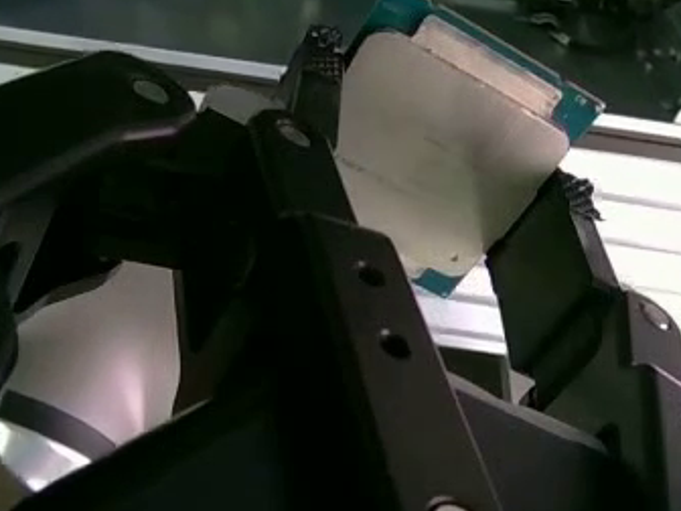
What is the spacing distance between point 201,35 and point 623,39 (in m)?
0.236

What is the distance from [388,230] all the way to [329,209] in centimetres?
5.7

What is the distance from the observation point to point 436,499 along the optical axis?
0.212 feet

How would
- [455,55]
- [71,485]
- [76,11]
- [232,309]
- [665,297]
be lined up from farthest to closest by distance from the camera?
[665,297], [76,11], [455,55], [232,309], [71,485]

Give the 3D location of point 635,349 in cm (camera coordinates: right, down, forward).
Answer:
(3.9, 1.3, 10.7)

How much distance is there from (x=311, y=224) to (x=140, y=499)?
0.118 ft

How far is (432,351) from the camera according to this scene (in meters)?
0.081

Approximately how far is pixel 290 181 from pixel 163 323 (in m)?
0.359

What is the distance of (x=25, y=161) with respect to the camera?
0.275 feet

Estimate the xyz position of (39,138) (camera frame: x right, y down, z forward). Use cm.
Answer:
(-3.3, -1.3, 8.8)

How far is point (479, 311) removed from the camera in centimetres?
67.3

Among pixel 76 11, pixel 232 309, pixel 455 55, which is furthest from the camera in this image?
pixel 76 11

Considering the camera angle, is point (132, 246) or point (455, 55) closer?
point (132, 246)

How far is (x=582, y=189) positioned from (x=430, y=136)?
0.030 meters

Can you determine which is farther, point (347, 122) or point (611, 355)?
point (347, 122)

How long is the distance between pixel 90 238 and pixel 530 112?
0.252 feet

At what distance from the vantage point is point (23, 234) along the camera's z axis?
0.087 m

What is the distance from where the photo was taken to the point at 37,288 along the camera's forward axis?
0.320 ft

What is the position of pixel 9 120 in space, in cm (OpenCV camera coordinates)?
(-3.6, -1.5, 8.8)

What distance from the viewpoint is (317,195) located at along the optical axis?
0.323 feet

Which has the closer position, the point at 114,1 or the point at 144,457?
the point at 144,457

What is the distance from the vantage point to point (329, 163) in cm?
10.6

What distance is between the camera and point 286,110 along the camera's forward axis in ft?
0.409
